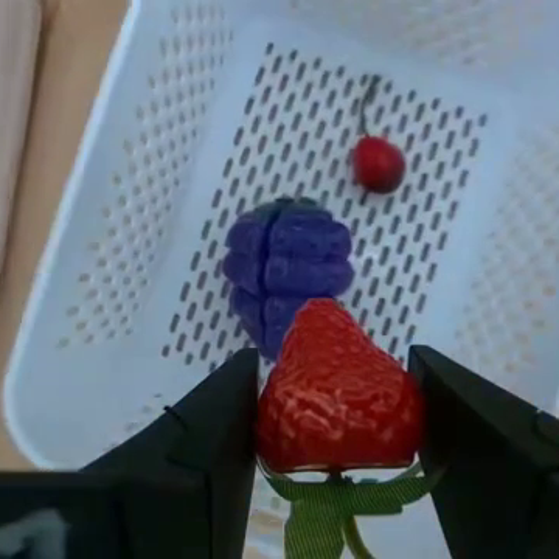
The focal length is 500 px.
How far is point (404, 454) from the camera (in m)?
0.09
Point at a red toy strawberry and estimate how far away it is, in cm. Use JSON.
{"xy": [337, 395], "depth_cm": 9.1}
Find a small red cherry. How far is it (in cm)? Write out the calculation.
Location: (376, 162)
Opposite edges: (378, 137), (378, 193)
Size in pixels = 193 − 137 = 56 px
True size ≈ 2.3 cm
Distance from the camera = focal length × true size / size in pixels = 500 × 2.3 / 56 = 20.5 cm
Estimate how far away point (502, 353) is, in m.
0.17
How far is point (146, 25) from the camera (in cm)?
15.0
